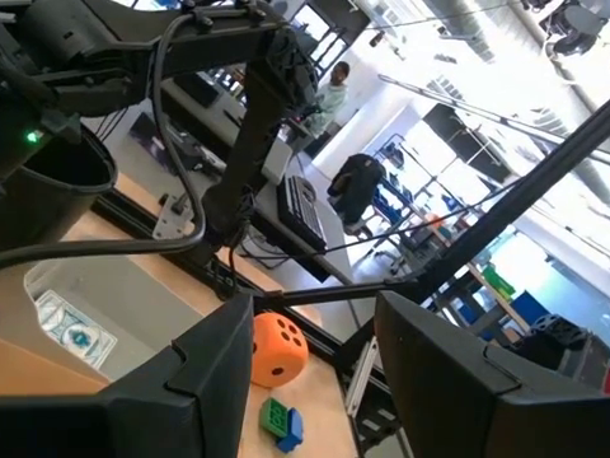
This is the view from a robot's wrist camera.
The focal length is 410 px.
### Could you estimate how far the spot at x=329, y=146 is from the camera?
~541.9 cm

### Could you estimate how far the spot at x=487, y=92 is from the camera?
~492.3 cm

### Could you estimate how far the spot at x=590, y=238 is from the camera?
~494.5 cm

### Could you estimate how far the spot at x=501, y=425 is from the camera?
~5.7 cm

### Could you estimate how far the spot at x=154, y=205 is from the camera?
~76.7 cm

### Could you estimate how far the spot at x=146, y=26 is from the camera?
~29.3 cm

